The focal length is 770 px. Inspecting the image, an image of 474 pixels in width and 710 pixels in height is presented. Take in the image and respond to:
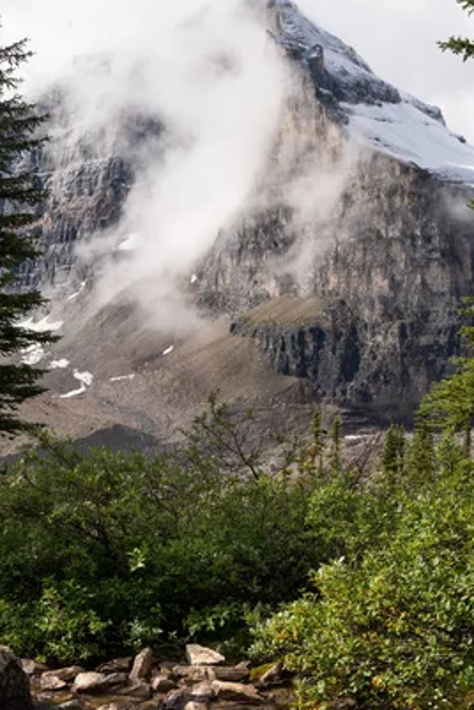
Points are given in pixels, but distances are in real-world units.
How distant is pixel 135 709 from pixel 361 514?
436cm

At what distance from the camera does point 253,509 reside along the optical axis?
13580mm

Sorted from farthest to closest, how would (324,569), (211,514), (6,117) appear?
(6,117) > (211,514) > (324,569)

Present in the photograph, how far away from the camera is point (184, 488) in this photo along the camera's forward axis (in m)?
14.7

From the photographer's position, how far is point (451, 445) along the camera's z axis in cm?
1334

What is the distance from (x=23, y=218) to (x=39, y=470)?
37.8ft

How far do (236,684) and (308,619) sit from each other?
199 centimetres

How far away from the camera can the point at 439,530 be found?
8.17m

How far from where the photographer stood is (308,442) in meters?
18.2

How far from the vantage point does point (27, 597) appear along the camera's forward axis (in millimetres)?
12504

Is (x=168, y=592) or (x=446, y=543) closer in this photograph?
(x=446, y=543)

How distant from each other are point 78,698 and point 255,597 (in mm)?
3741

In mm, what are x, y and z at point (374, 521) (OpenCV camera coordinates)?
(2103, 2567, 11588)

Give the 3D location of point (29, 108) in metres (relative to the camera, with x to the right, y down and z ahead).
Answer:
(-6.44, -7.62, 24.74)

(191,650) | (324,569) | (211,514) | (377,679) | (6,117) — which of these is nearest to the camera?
(377,679)

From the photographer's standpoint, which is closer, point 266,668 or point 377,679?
point 377,679

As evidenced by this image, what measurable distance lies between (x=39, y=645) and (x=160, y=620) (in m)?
1.86

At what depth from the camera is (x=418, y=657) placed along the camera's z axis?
294 inches

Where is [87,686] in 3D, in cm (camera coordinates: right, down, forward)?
(-196, 434, 987)

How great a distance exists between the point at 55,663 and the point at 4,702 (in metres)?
3.15

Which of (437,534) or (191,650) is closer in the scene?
(437,534)

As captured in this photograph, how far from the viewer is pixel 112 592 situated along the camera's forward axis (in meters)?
12.1

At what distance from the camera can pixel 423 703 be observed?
7606 mm
